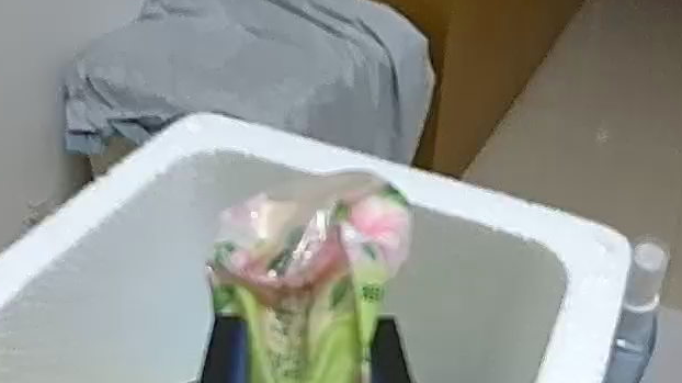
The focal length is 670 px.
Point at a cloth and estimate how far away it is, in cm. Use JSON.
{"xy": [243, 38], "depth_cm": 127.4}
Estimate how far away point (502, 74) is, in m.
1.872
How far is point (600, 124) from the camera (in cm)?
202.6
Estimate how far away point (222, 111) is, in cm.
105.8
